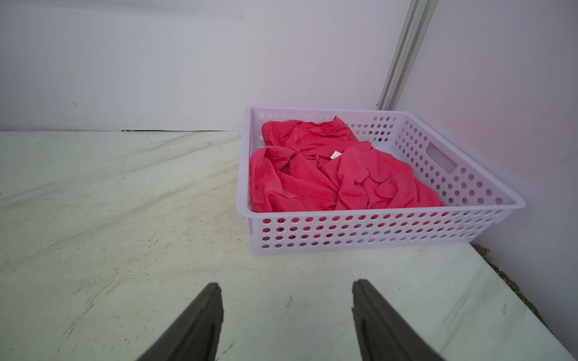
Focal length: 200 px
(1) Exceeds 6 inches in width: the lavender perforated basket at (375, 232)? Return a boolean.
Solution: true
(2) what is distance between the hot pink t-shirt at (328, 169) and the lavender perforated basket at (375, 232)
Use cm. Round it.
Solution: The distance is about 12 centimetres.
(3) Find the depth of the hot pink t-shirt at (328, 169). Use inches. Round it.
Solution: Somewhere near 13 inches.
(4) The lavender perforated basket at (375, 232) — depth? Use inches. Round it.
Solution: 10 inches, roughly.
